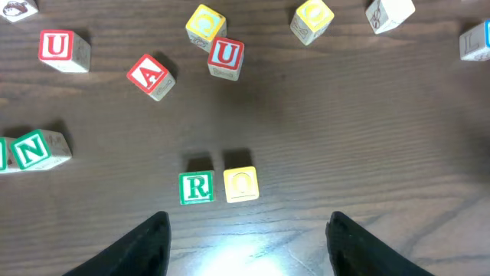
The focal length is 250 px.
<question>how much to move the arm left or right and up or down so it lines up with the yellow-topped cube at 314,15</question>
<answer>6.8 cm right, then 7.3 cm up</answer>
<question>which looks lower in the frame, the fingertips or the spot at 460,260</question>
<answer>the spot at 460,260</answer>
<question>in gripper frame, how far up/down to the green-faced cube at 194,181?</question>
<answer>6.2 cm down</answer>
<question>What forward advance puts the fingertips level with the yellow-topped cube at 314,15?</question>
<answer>20.5 cm</answer>
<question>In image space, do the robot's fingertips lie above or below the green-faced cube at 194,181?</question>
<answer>below</answer>
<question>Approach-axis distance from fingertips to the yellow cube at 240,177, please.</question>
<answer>11.8 cm</answer>
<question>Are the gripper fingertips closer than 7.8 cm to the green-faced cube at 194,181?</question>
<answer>no</answer>
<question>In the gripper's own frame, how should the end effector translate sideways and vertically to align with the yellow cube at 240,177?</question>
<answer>0.5 cm left, then 6.0 cm down</answer>
